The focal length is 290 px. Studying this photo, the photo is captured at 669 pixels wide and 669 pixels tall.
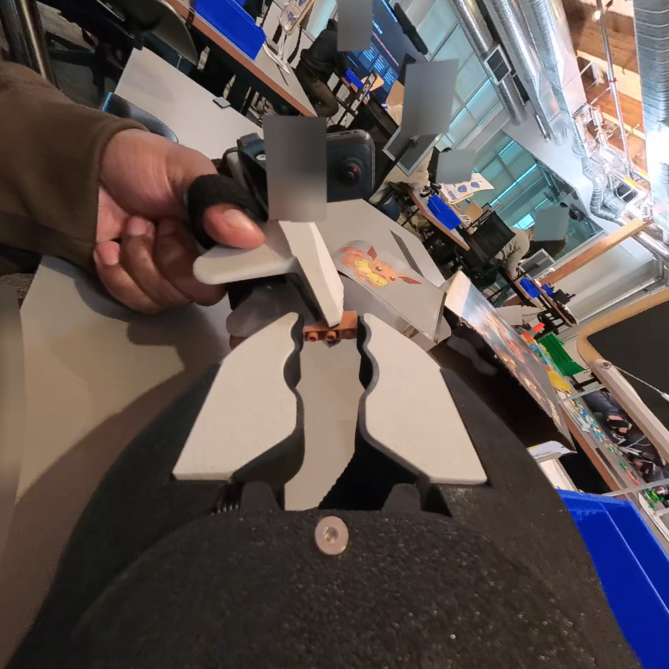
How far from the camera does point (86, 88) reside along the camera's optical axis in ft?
5.22

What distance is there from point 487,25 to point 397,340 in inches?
294.65

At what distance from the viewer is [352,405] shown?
0.27 m

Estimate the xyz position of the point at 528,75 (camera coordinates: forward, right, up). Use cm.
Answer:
(483.3, 322.2, 429.1)

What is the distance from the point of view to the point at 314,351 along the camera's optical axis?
28.5cm

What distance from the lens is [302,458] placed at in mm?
77

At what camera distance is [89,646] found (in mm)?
37

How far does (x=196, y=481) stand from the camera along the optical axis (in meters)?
0.06

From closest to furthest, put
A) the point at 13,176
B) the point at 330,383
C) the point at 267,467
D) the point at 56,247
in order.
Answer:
the point at 267,467, the point at 13,176, the point at 56,247, the point at 330,383

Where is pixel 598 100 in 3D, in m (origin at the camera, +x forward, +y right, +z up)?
(4.637, 4.199, 3.708)

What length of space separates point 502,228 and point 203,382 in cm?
424.8

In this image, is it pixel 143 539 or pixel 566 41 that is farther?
pixel 566 41

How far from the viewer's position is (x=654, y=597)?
276 mm

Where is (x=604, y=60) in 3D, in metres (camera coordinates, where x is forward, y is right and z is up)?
(3.932, 3.642, 3.679)

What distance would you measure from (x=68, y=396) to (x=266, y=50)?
2320mm

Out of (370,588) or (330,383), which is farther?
(330,383)

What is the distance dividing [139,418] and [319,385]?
0.14 meters

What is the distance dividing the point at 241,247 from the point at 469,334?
0.49 meters

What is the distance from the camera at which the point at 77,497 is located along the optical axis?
12.6 cm

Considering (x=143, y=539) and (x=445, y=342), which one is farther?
(x=445, y=342)

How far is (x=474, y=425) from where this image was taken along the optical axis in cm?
7.6

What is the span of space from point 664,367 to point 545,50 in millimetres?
6239

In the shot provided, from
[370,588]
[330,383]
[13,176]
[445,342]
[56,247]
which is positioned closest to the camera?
[370,588]
